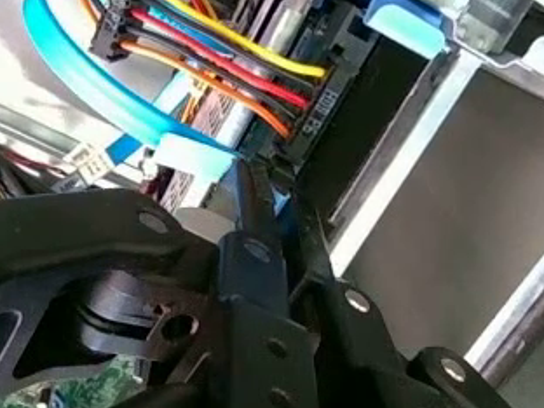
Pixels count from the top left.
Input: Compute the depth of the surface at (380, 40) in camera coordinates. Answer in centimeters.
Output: The distance between the lens and the surface at (380, 40) is 15.8 centimeters.
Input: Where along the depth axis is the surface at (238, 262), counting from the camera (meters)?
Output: The estimated depth of the surface at (238, 262) from the camera is 0.113 meters.
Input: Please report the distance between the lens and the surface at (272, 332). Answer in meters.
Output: In this image, the depth of the surface at (272, 332) is roughly 0.096 meters.
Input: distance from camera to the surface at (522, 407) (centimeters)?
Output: The camera is separated from the surface at (522, 407) by 17.2 centimeters.
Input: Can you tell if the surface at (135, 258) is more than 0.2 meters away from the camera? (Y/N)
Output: N
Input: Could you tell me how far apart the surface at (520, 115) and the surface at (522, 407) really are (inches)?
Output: The Euclidean distance from the surface at (520, 115) to the surface at (522, 407) measures 4.1 inches.
